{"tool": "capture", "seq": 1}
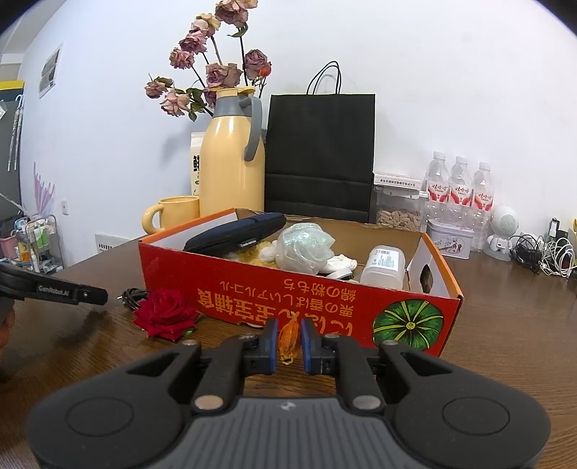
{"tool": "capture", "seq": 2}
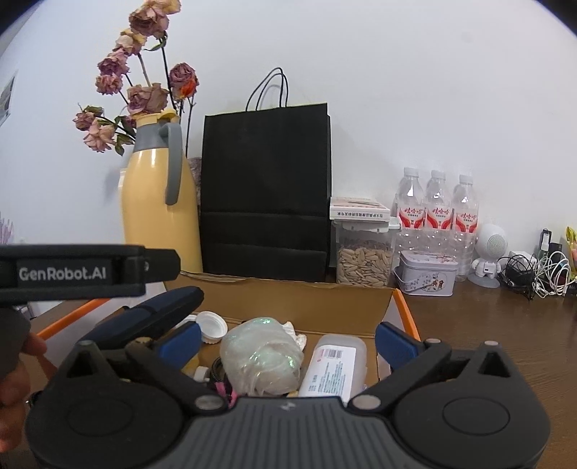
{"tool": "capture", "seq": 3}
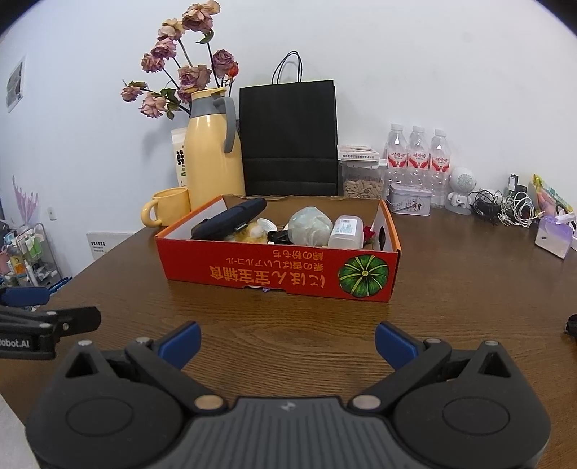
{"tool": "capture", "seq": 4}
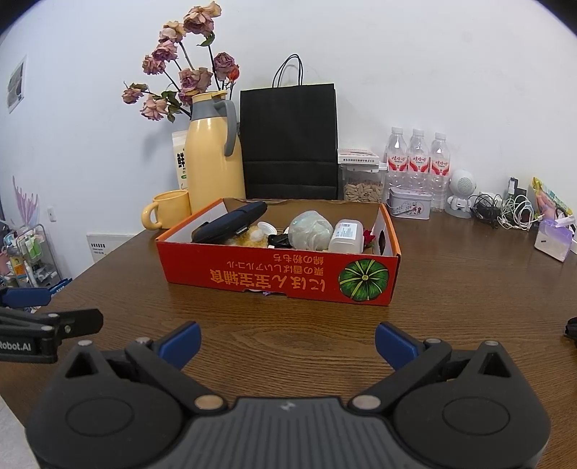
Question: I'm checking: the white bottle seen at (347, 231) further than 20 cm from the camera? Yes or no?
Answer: yes

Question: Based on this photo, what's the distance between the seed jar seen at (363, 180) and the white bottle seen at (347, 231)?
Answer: 31.8 cm

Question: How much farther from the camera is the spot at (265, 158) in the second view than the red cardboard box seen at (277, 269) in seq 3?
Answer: 13.7 cm

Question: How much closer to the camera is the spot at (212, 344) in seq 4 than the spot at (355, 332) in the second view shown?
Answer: 4.7 cm

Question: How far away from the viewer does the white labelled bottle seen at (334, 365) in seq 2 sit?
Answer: 17.5 cm

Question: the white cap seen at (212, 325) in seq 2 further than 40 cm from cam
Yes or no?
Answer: no

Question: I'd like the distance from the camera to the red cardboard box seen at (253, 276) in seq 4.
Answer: 34.1 cm

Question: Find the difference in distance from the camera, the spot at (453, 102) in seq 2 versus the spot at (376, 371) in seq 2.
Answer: 18.3 cm

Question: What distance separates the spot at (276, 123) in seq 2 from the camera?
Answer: 44.0 cm

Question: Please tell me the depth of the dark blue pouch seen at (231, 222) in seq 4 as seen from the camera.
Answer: 36.5 cm

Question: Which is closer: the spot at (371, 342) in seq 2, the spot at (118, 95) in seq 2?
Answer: the spot at (371, 342) in seq 2

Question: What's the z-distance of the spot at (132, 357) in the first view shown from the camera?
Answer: 19.8 cm

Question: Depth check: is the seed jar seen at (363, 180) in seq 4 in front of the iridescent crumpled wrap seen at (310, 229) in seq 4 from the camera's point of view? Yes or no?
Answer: no

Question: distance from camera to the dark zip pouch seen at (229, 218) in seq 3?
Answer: 36.2 cm

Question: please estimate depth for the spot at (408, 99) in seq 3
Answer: 59.9 cm

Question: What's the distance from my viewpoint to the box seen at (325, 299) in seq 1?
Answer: 21.4 cm

